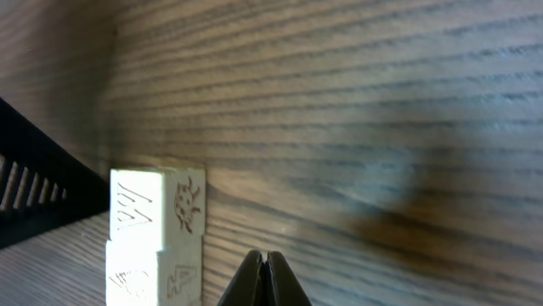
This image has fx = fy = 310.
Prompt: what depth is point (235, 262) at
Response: about 5.4 inches

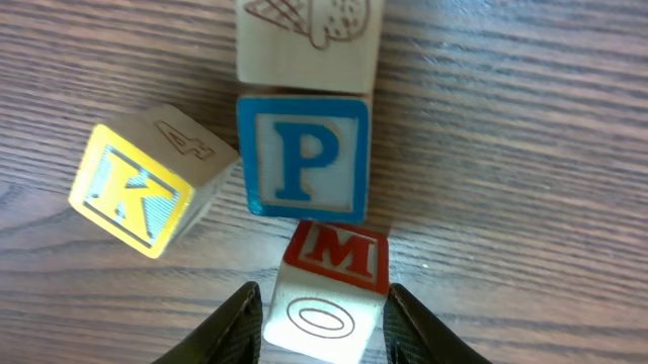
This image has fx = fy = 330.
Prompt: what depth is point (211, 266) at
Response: about 5.2 inches

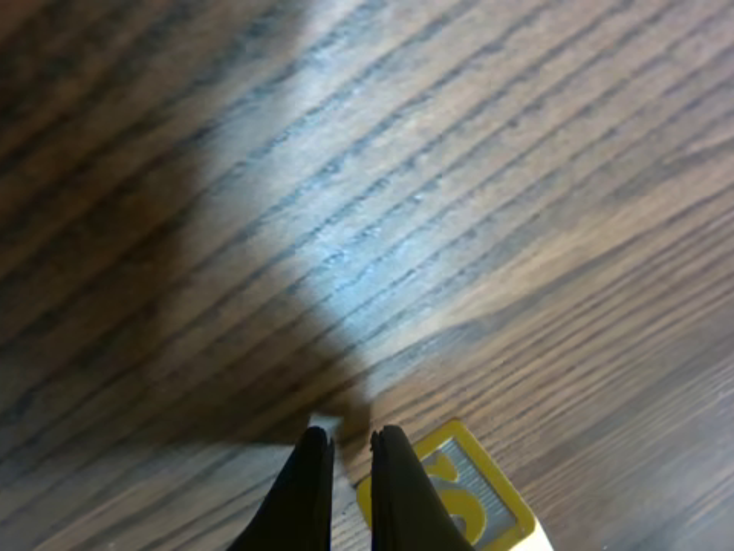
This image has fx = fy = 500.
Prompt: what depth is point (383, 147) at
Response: about 3.0 inches

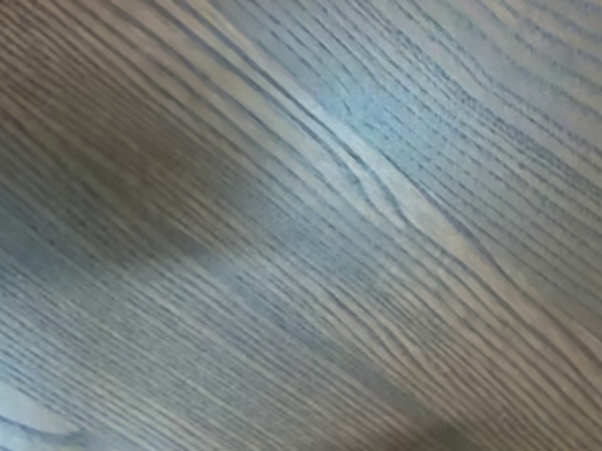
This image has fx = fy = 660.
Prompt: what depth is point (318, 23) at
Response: about 9.7 inches

